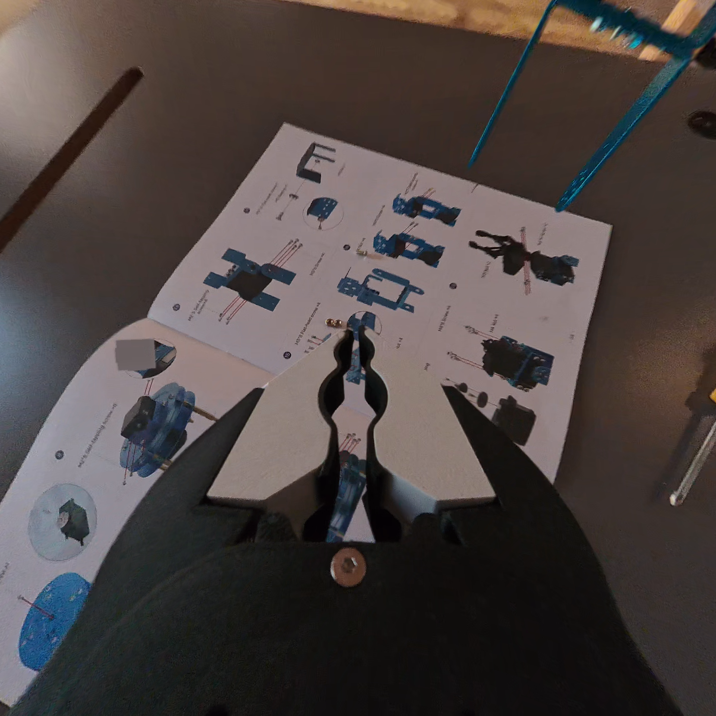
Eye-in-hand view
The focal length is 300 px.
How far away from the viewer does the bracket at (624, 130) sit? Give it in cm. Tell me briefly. Approximately 15.3 cm.
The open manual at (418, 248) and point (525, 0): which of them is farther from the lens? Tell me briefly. Point (525, 0) sits farther back.
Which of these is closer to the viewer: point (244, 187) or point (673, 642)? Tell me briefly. Point (673, 642) is closer to the camera.
